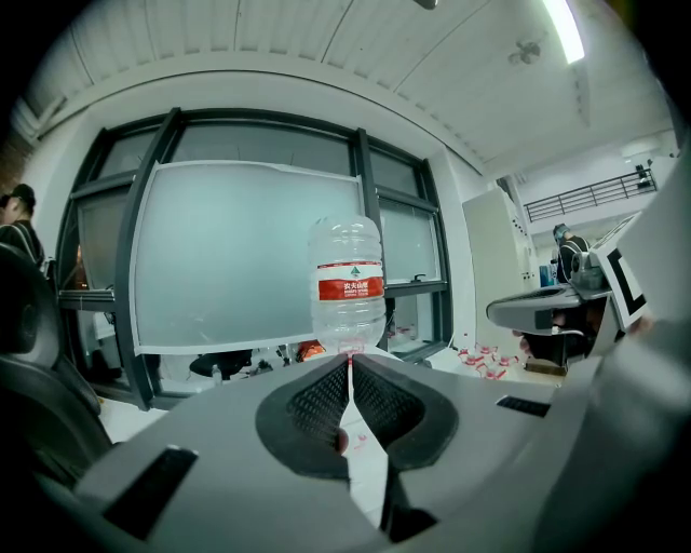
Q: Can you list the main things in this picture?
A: Plastic bottle, gripper jaws, windows, white panel, black chair, people, ceiling light, railing
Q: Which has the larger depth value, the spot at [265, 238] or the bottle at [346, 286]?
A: spot at [265, 238]
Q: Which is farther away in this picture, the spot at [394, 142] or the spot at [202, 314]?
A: spot at [394, 142]
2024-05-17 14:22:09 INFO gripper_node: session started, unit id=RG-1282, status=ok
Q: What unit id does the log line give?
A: RG-1282
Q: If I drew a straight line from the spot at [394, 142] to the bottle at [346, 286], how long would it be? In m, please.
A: 1.781
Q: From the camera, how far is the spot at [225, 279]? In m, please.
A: 0.783
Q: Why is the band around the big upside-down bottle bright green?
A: It isn't; it's red and white.
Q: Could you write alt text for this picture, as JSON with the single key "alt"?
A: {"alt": "Fisheye view of dark gripper jaws in front of a clear plastic bottle with a label, with large windows behind and people at the sides of the room."}
